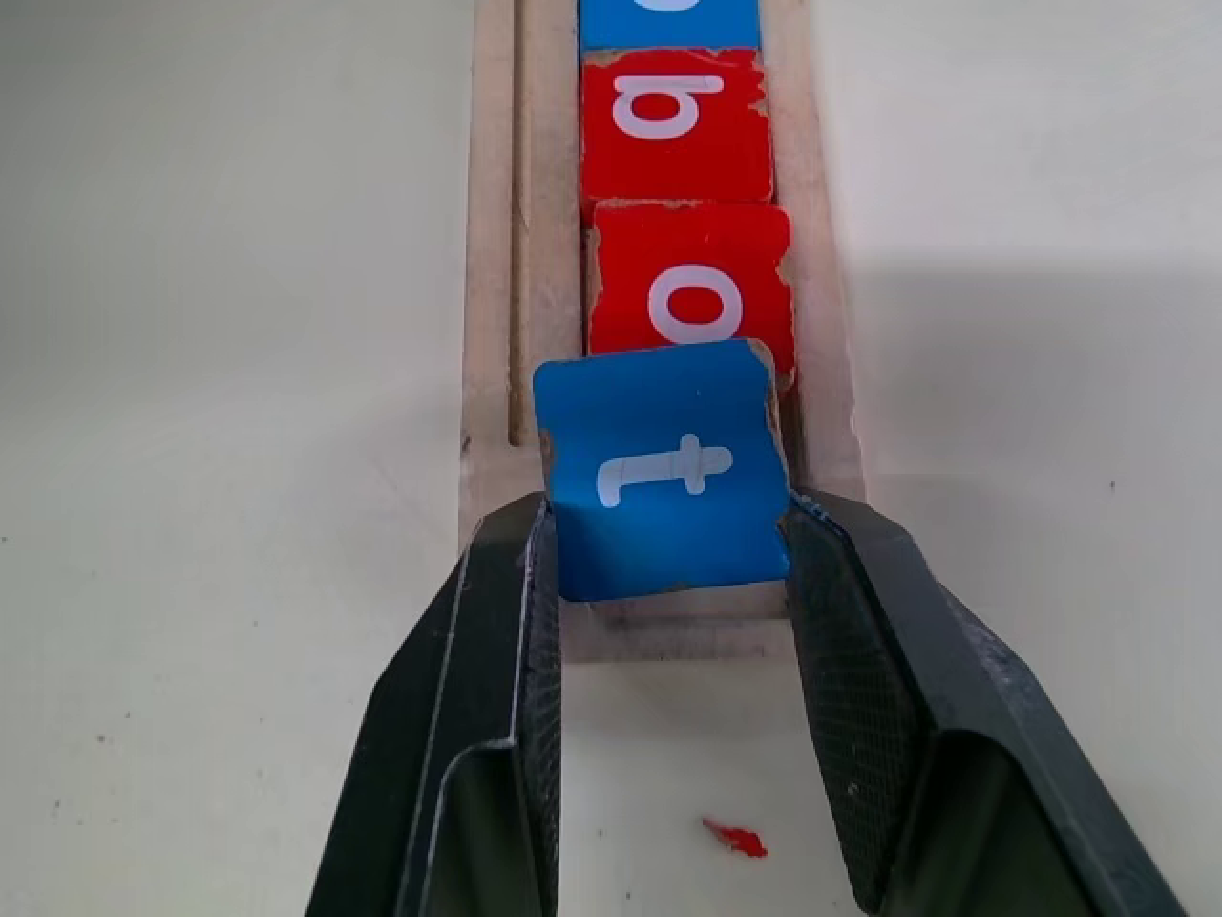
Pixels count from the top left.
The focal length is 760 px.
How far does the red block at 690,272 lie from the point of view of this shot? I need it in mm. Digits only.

111

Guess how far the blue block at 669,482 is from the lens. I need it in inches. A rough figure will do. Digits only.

4

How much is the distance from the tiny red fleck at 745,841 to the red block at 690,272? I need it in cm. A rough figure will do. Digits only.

8

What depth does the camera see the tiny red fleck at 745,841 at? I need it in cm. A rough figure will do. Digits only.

10

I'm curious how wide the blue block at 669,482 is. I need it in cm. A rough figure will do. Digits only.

3

